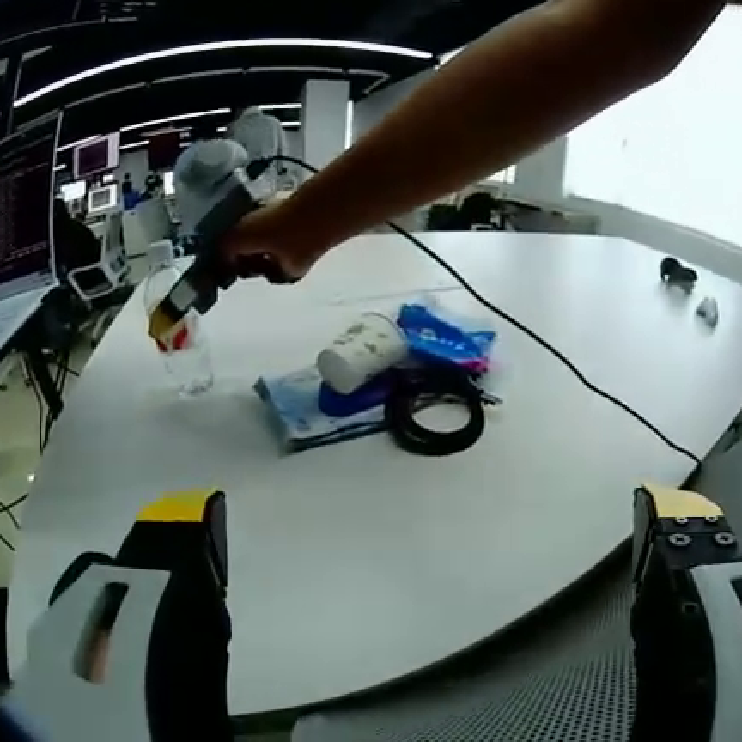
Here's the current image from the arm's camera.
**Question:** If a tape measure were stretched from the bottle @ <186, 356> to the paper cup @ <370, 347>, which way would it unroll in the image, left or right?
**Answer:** Right

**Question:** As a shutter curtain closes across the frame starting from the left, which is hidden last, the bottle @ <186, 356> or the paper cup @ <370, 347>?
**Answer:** The paper cup

